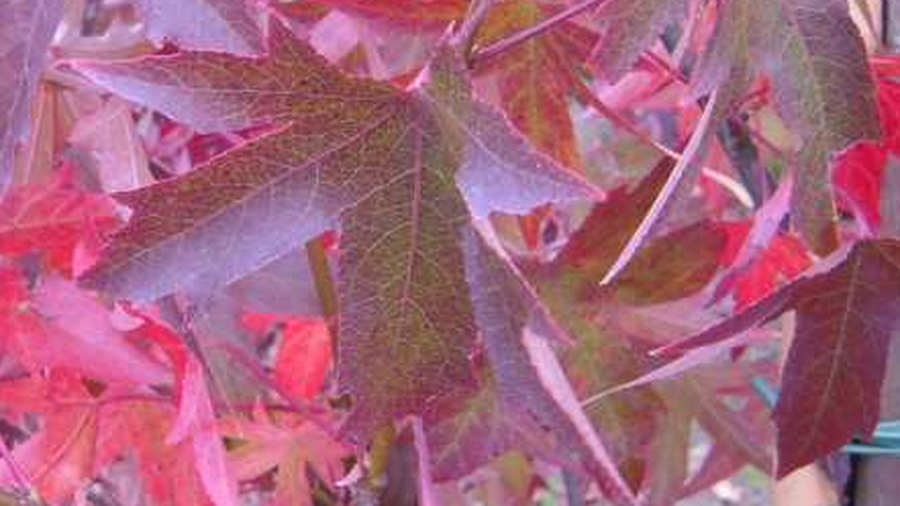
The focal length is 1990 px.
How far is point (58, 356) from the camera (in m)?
0.579
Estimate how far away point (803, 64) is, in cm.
49.3
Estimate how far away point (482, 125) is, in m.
0.460
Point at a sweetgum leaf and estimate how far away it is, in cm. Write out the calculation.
Location: (323, 186)
Edges: (78, 64), (592, 194)
Size in pixels = √((592 − 78)² + (194 − 64)²) = 530 px
Physical size ≈ 12.8 cm
Distance from the camera = focal length × physical size ÷ size in pixels = 1990 × 12.8 ÷ 530 = 48.1 cm
